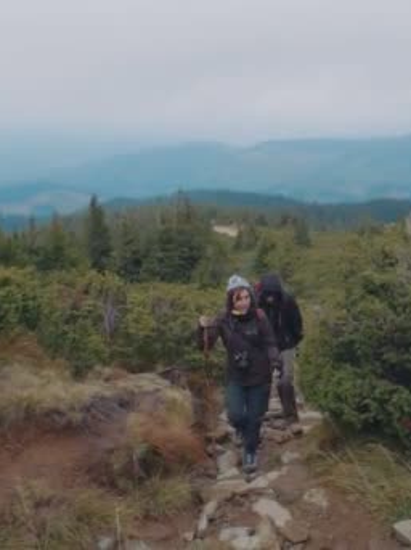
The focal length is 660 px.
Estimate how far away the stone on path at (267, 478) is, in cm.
654.5
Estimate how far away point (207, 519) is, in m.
6.025
